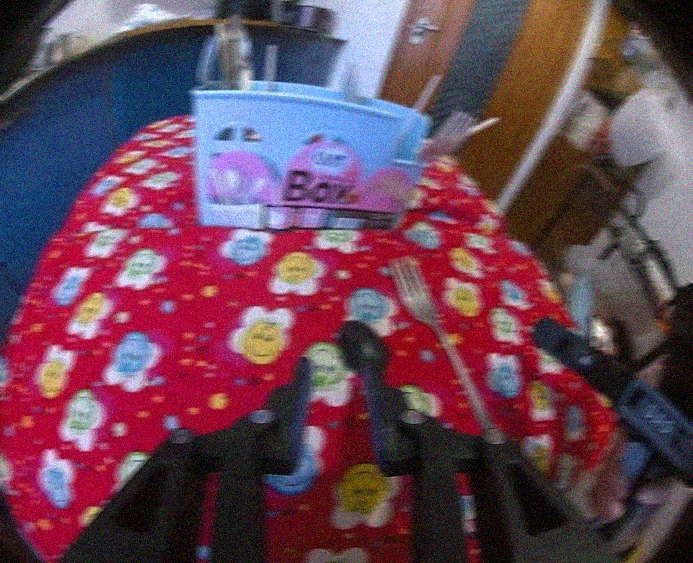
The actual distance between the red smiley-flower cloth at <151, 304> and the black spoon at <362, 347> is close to 6 inches.
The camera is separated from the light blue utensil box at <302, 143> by 6 inches.
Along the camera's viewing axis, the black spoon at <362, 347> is 6 inches out.
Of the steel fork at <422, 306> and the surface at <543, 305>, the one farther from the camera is the surface at <543, 305>.
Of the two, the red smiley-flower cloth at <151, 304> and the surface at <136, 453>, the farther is the red smiley-flower cloth at <151, 304>.
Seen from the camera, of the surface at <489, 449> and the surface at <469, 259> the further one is the surface at <469, 259>.
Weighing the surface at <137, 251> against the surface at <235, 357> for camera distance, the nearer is the surface at <235, 357>.
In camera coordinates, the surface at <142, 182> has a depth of 8 inches.
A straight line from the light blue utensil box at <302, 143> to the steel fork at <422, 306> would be 6 inches long.
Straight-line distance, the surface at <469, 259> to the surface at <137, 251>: 12 inches.
